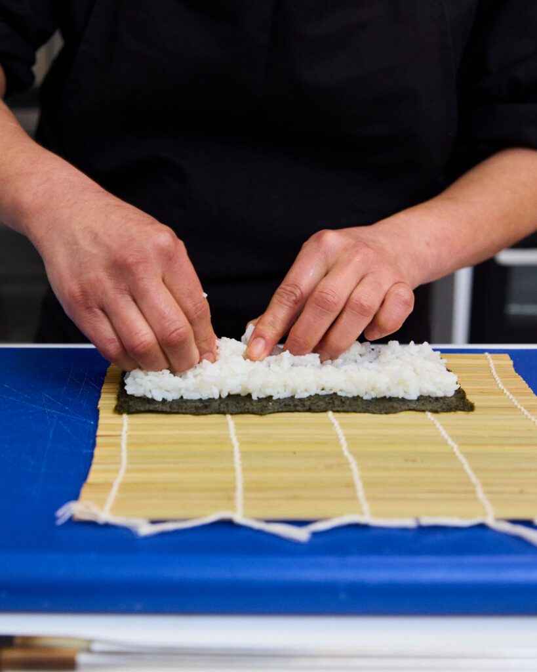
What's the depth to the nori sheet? 63.4 centimetres
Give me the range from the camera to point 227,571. 48.9 centimetres
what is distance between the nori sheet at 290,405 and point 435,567 16.7 centimetres
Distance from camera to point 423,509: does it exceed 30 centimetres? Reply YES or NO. YES
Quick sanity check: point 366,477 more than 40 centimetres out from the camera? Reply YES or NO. YES
